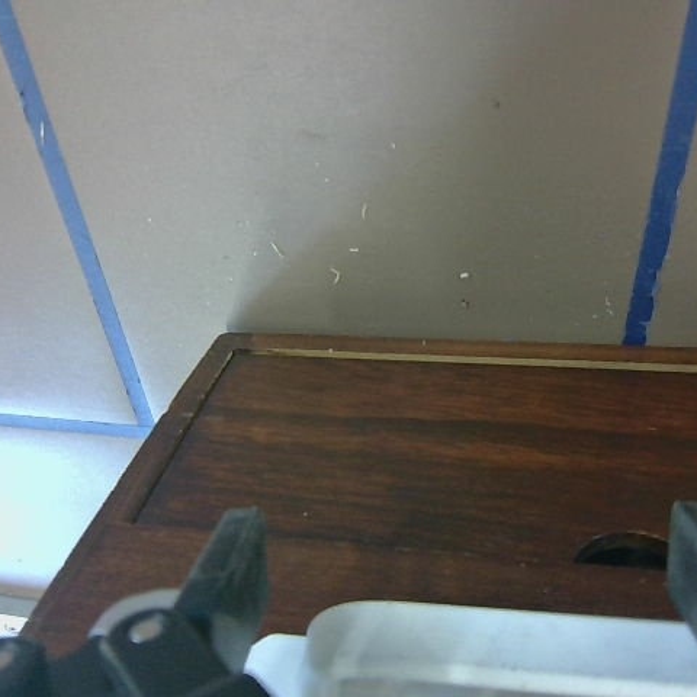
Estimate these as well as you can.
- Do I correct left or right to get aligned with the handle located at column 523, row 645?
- Confirmed: right.
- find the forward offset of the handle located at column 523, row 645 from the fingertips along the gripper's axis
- 0.6 cm forward.
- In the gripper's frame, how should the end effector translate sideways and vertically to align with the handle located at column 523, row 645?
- You'd move 1.5 cm right and 3.9 cm down.
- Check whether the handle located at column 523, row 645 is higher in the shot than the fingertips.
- No.
